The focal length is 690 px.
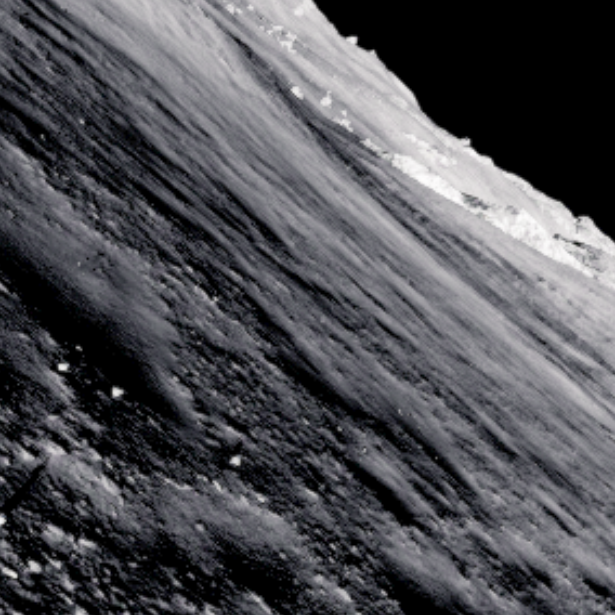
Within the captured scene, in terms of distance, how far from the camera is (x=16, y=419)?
2.80m

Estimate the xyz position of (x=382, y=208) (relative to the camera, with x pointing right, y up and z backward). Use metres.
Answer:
(2.27, 2.88, -19.79)

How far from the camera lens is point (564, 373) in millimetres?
18400

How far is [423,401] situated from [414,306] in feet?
15.5

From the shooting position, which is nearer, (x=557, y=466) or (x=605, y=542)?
(x=605, y=542)

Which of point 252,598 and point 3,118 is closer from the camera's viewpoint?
point 252,598

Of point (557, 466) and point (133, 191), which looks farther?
point (557, 466)

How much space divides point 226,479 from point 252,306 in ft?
8.96

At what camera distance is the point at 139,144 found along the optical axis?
826 cm

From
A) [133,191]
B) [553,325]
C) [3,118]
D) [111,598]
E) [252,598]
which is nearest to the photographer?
[111,598]

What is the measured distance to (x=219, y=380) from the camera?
445 centimetres

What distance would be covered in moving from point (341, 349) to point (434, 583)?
10.4 ft

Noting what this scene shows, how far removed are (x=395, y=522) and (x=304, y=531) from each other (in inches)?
47.6

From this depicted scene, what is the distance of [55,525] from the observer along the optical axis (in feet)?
8.26

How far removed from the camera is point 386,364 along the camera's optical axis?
819cm

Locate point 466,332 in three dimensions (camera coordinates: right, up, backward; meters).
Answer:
(3.32, -0.49, -13.88)

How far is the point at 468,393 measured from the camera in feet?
33.2

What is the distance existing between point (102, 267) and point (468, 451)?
484 cm

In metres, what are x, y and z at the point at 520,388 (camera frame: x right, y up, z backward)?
(4.22, -1.58, -13.13)

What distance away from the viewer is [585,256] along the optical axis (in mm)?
41693

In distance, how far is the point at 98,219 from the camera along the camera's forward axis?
16.7ft

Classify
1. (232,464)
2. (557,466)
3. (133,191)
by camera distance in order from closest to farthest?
(232,464) → (133,191) → (557,466)

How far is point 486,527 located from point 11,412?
4.61m
